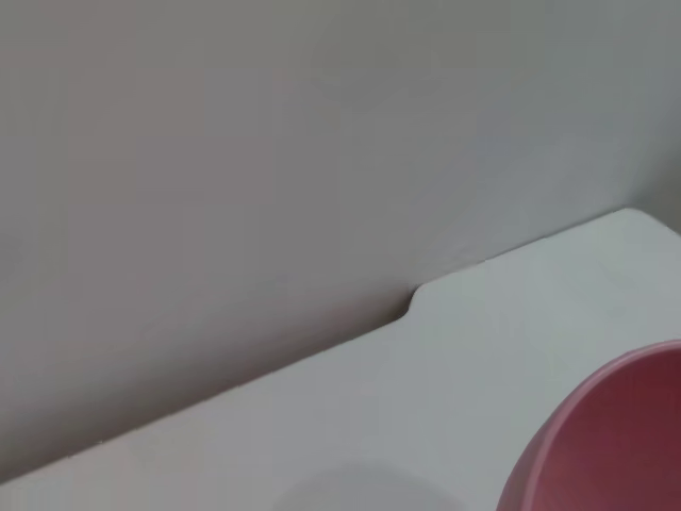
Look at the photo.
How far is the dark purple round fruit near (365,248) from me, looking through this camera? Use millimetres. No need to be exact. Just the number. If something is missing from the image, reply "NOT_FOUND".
NOT_FOUND
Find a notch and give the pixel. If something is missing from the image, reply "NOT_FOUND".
(415,297)
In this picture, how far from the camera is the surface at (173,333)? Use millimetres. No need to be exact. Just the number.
376
